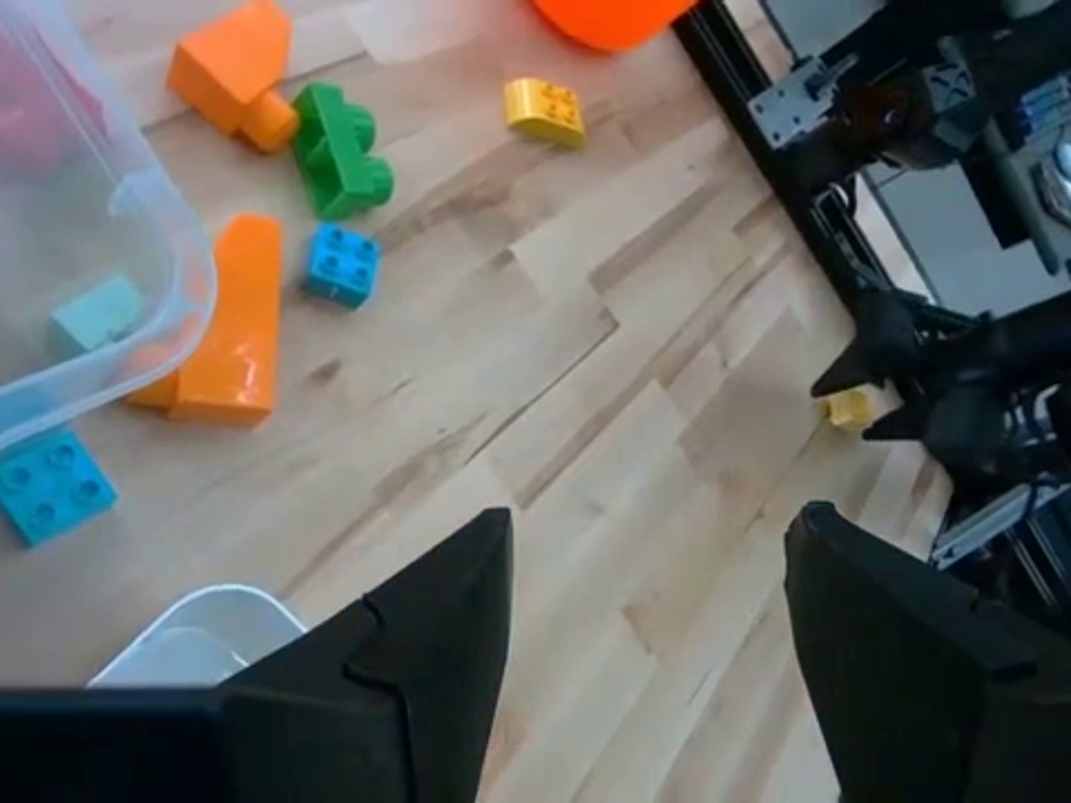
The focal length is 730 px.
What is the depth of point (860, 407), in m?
0.639
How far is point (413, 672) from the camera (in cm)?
6.2
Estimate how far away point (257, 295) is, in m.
0.326
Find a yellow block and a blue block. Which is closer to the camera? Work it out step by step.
Yellow block: pixel (543, 108), depth: about 49.3 cm
Blue block: pixel (47, 487), depth: about 26.8 cm
Comparison: 26.8 < 49.3
Closer: blue block
